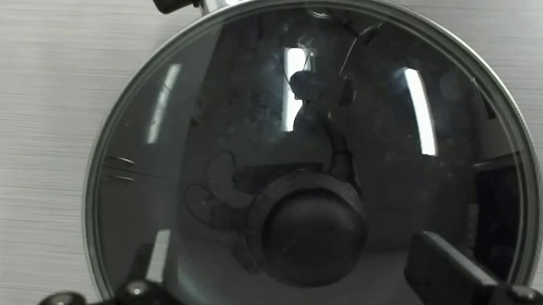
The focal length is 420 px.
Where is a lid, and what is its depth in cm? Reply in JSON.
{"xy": [296, 190], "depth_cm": 18.9}
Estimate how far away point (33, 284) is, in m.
0.374
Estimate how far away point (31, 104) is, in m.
0.358
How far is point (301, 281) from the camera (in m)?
0.189
